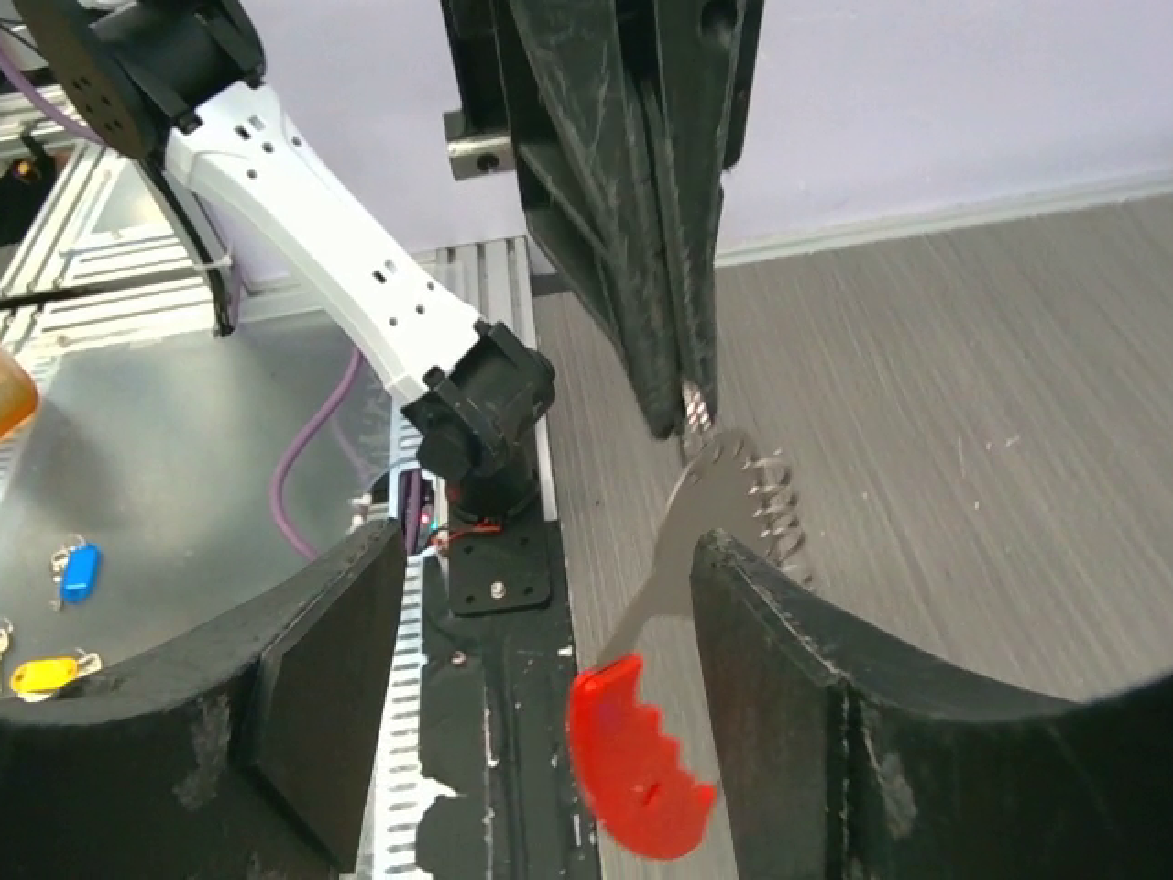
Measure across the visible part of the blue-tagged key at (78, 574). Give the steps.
True size ≈ 4.8 cm
Endpoints: (73, 604), (85, 543)
Apparent size = √((85 − 73)² + (604 − 543)²) = 62 px
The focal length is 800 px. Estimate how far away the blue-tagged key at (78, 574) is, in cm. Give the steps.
Depth = focal length × true size / apparent size = 800 × 4.8 / 62 = 61.9 cm
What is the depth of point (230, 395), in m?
0.705
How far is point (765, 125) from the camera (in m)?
0.723
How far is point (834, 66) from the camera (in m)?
0.684
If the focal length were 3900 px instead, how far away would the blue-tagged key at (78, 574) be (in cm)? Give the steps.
Depth = focal length × true size / apparent size = 3900 × 4.8 / 62 = 301.9 cm
